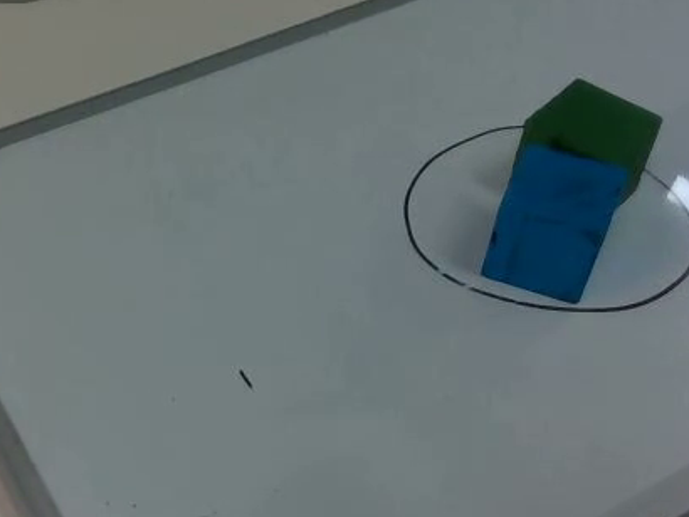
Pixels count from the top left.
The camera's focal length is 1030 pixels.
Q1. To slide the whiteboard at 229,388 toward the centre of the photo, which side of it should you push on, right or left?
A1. left

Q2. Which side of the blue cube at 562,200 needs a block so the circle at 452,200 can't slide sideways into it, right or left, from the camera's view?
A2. left

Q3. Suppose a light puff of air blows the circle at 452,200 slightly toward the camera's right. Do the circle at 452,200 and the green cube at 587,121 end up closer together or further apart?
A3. closer together

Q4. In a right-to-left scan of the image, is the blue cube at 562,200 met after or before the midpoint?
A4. before

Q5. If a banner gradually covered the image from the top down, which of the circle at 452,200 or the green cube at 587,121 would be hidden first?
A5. the green cube

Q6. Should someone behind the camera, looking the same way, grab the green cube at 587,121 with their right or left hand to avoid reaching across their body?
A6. right

